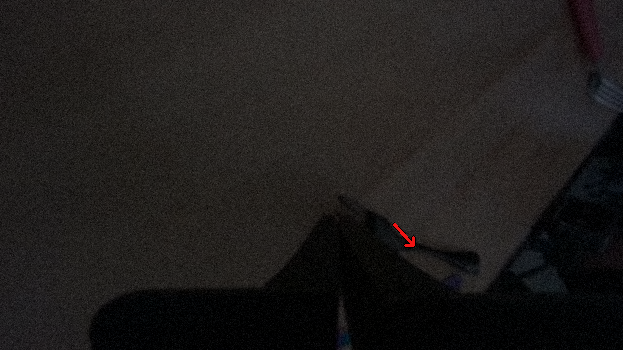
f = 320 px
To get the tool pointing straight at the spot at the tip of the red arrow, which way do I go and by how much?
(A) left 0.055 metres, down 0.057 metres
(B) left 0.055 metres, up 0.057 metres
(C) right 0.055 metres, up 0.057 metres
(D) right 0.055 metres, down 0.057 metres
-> (D) right 0.055 metres, down 0.057 metres
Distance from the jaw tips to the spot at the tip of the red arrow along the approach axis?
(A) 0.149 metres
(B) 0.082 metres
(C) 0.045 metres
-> (B) 0.082 metres
